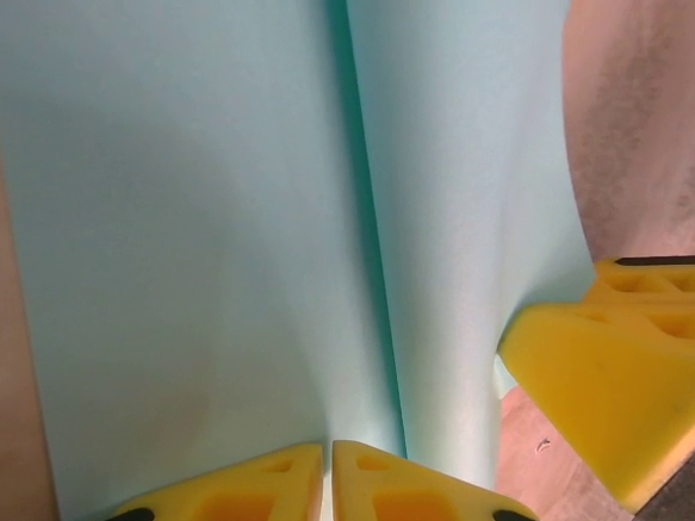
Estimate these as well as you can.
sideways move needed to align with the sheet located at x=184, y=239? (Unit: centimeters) left: 1.7 centimeters
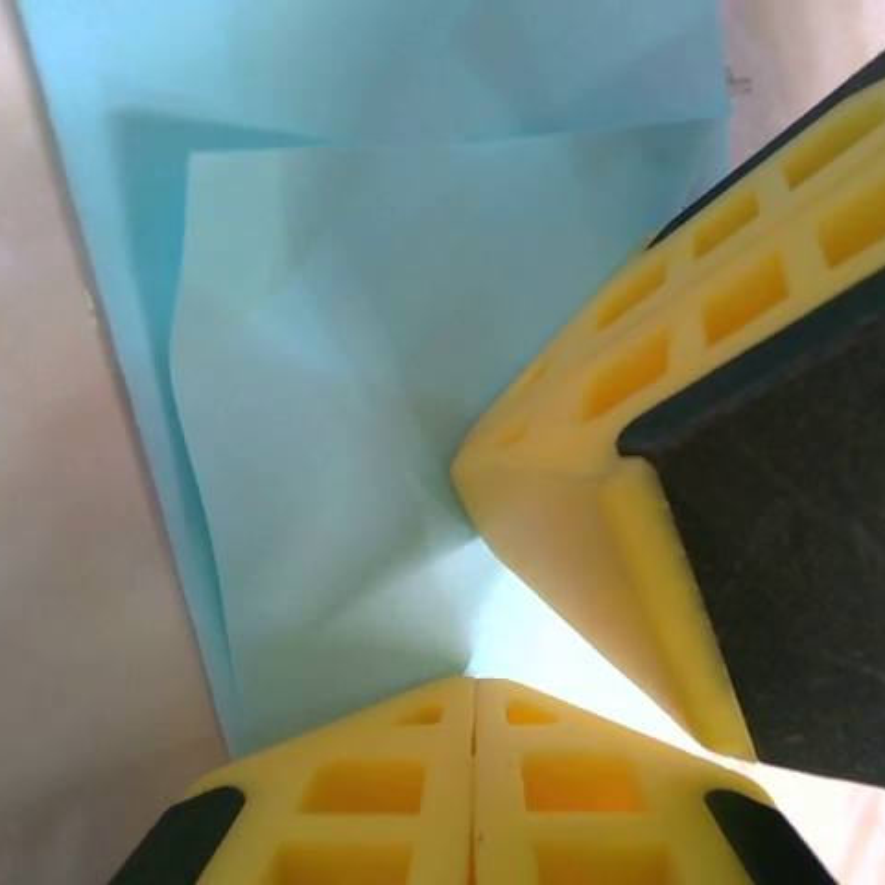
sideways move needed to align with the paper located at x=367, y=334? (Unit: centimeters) left: 1.2 centimeters
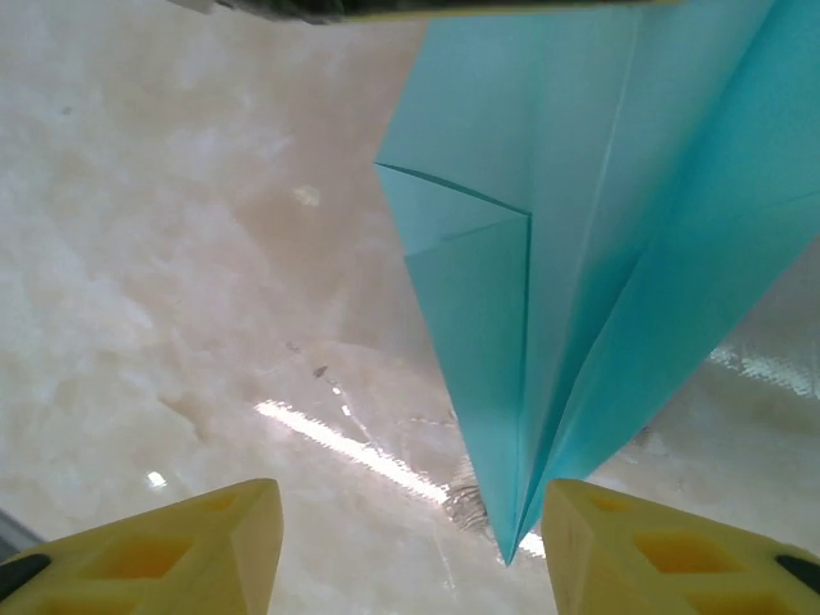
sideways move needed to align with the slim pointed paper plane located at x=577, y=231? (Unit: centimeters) right: 4.7 centimeters
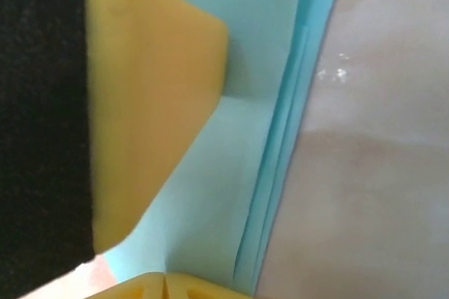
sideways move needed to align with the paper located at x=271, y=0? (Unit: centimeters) right: 1.8 centimeters
